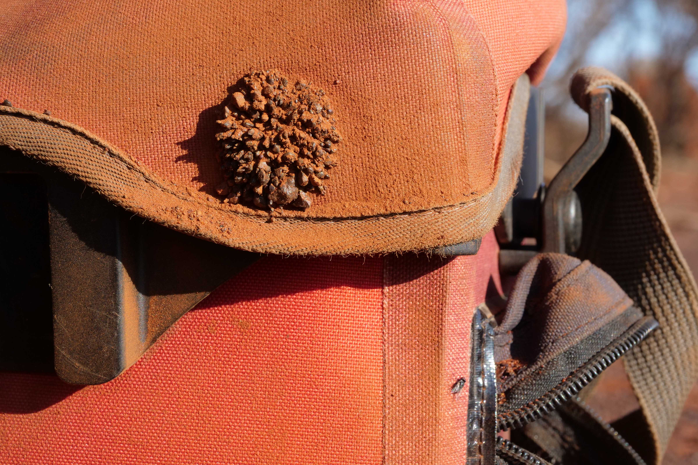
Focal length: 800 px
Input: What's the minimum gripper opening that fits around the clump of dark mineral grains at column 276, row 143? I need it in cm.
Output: 3.2 cm wide.
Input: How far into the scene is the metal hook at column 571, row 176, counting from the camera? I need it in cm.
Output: Approximately 25.3 cm.
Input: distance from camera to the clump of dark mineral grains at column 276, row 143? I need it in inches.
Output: 7.6 in.
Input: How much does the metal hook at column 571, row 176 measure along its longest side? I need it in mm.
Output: Roughly 55 mm at its longest.
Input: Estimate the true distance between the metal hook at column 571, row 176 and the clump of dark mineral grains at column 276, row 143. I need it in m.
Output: Somewhere around 0.107 m.
